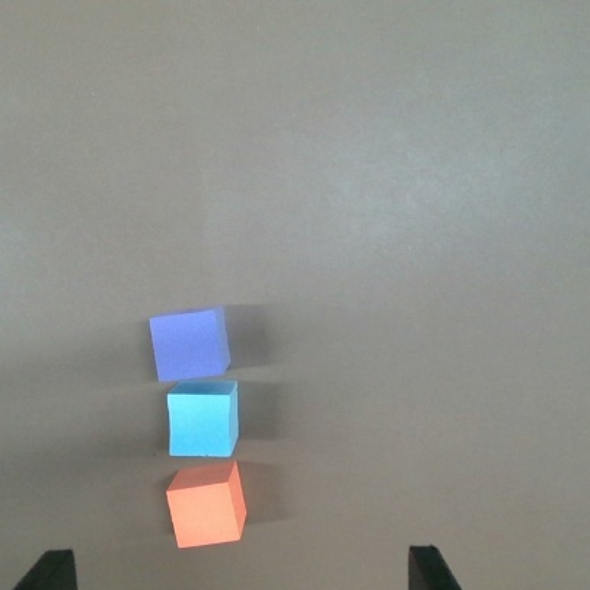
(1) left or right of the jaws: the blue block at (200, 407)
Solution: Looks like left.
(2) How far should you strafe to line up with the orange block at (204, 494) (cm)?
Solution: Looks like 5.8 centimeters left.
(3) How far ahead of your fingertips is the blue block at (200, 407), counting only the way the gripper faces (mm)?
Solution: Approx. 351 millimeters.
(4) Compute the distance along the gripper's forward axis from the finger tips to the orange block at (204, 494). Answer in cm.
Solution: Approx. 36.6 centimeters.
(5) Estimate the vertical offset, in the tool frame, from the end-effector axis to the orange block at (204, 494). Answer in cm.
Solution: It's 12.0 centimeters down in the gripper's frame.
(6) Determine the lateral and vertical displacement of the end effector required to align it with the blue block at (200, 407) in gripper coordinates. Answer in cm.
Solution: Move the gripper 5.9 centimeters left and 3.1 centimeters down.
